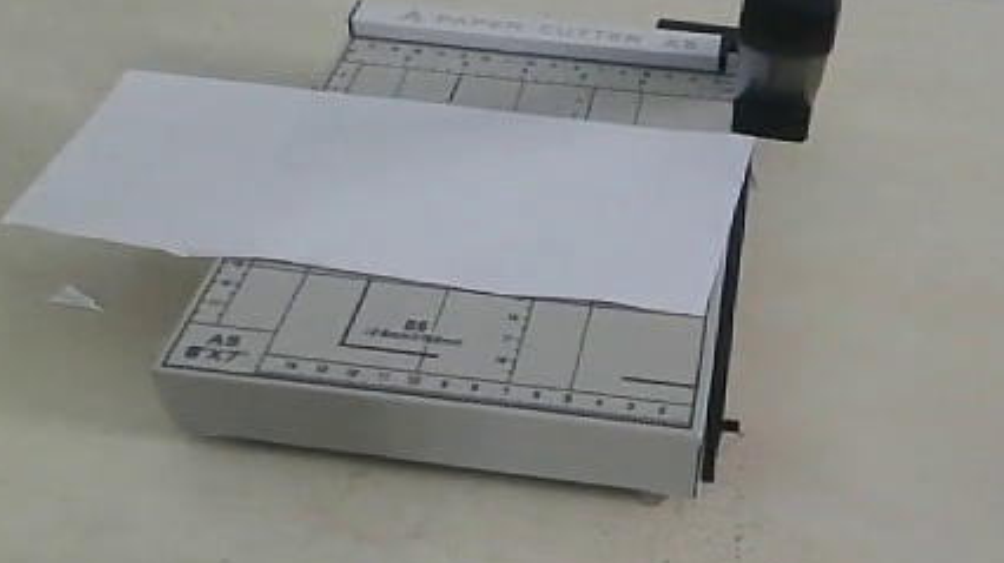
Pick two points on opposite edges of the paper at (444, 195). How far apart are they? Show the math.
Real size: about 25.7 cm
Endpoints: (60, 155), (730, 226)
Apparent size = sqrt((730 - 60)^2 + (226 - 155)^2) = 674 px
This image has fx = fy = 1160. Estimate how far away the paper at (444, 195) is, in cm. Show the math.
Distance from the camera = focal length * real size / apparent size = 1160 * 25.7 / 674 = 44.2 cm
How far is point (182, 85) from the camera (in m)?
0.48
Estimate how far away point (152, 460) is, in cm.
39.5
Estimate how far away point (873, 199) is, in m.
0.50
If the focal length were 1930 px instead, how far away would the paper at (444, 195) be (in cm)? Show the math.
Distance from the camera = focal length * real size / apparent size = 1930 * 25.7 / 674 = 73.6 cm
